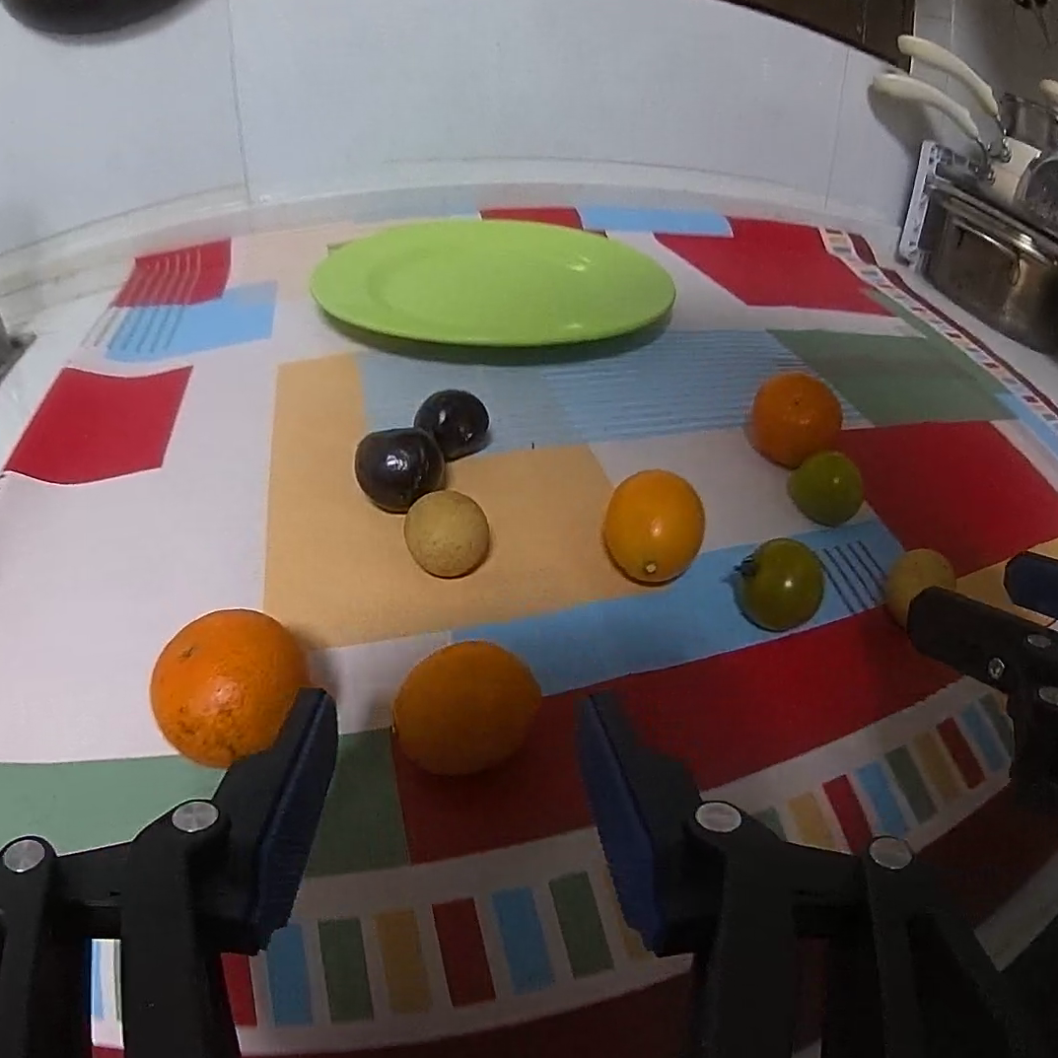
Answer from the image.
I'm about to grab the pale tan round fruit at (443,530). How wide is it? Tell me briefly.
Close to 2.5 centimetres.

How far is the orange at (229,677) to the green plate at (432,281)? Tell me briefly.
Straight line: 30.5 centimetres.

